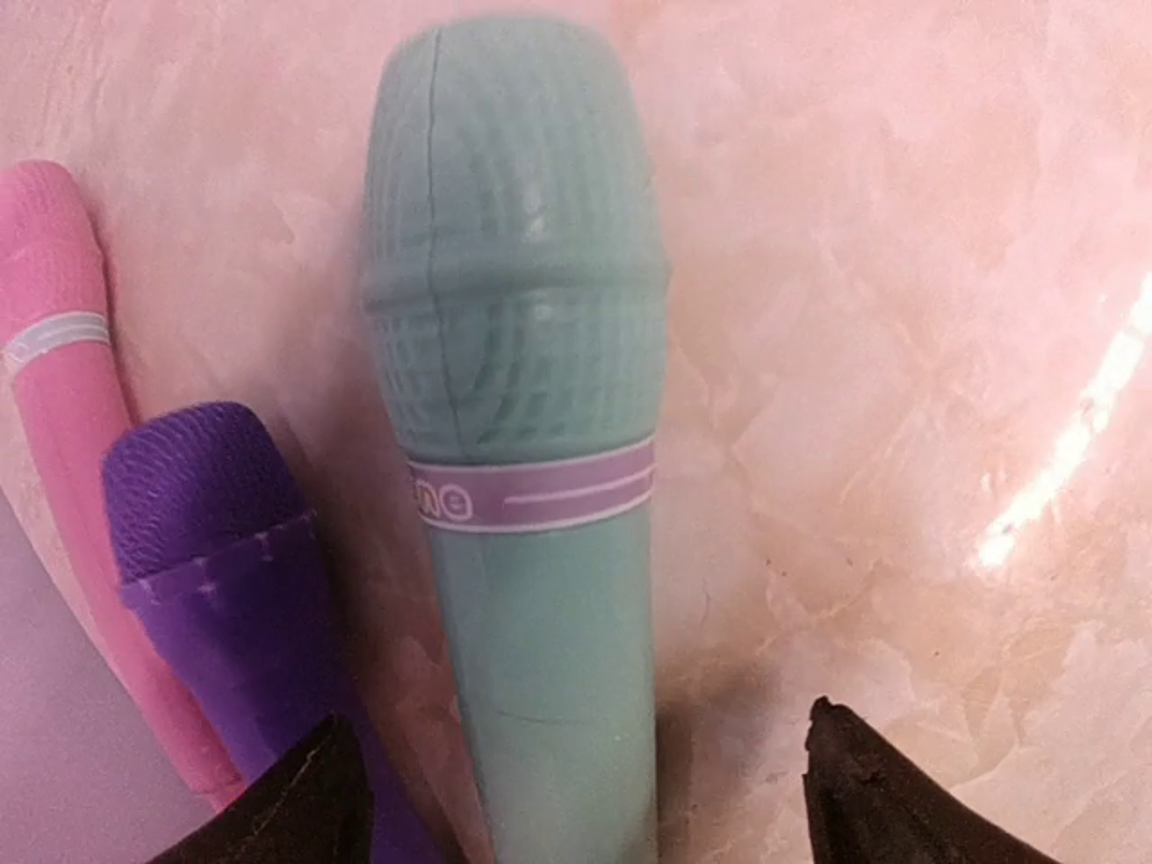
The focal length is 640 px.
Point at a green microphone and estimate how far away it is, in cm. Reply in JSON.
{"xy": [513, 360], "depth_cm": 8.1}
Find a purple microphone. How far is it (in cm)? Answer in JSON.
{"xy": [207, 495], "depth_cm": 10.7}
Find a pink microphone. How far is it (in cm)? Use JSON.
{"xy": [63, 342], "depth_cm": 13.6}
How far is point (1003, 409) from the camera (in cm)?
9.1
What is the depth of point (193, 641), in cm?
10.3
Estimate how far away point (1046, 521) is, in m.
0.09
